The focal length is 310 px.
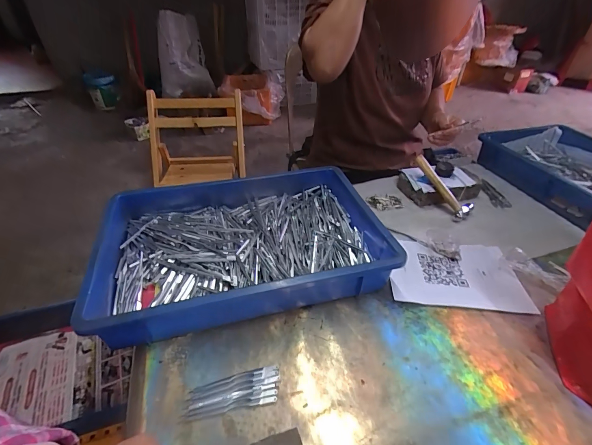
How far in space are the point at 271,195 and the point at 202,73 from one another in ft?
6.535

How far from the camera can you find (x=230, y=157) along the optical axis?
130.0 centimetres

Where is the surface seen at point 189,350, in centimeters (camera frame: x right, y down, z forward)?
(-14.2, 16.9, 41.3)

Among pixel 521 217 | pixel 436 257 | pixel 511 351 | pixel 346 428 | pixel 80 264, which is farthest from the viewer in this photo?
pixel 80 264

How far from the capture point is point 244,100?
2.065m

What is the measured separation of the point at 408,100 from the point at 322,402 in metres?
0.729

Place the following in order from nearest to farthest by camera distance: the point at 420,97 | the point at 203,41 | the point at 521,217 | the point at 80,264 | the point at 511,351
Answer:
the point at 511,351 < the point at 521,217 < the point at 420,97 < the point at 80,264 < the point at 203,41

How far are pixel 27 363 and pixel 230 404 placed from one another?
585 millimetres

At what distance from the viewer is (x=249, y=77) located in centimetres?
229.9

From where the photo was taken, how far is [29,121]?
2.138 m

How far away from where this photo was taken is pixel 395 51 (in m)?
0.908

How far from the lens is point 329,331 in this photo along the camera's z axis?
43.7 centimetres

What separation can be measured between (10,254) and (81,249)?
0.284 meters

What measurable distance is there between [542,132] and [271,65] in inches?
74.62

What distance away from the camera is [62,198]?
1701 millimetres

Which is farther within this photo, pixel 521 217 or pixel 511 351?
pixel 521 217

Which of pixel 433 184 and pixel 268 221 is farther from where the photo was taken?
pixel 433 184

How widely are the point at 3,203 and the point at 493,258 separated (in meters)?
2.160

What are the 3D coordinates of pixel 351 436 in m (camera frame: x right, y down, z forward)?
(0.060, 0.231, 0.336)

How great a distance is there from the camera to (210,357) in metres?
0.406

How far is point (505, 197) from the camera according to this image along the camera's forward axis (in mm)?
687

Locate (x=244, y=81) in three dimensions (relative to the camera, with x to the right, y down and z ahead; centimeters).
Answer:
(-38.9, -106.1, 233.9)
